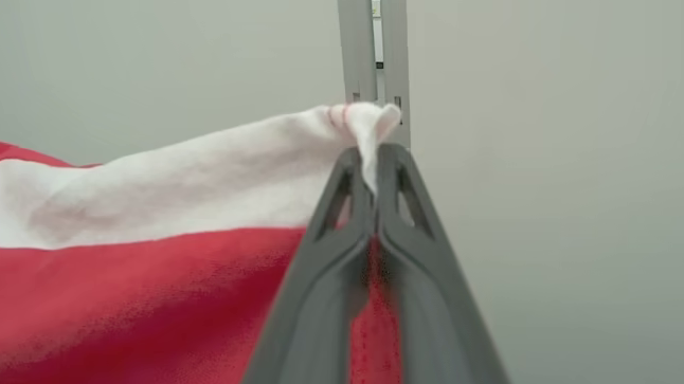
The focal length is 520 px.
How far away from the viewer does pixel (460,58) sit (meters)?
0.557 m
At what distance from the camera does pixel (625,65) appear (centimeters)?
49.3 cm
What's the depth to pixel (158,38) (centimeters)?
72.0 cm
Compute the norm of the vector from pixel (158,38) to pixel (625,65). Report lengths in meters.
0.589 m
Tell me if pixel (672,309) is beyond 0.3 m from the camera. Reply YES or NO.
YES
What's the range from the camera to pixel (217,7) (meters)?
0.659 m
